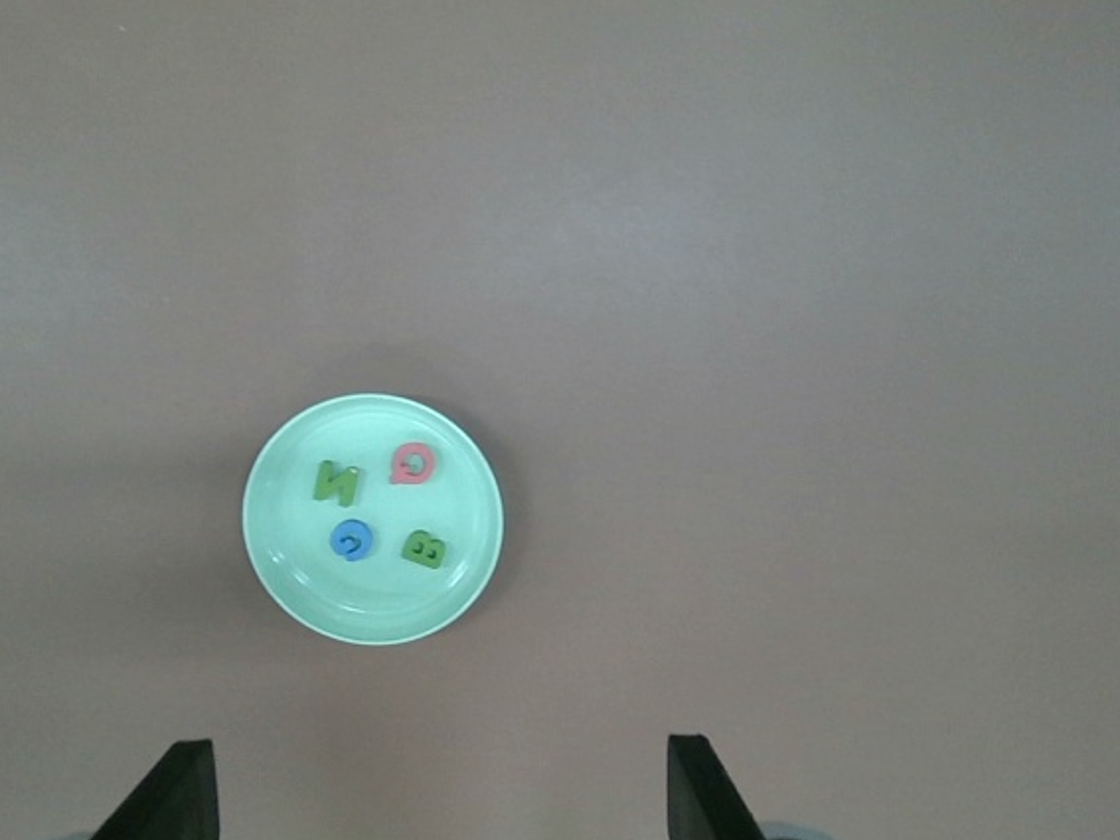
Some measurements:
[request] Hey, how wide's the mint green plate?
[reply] About 197mm
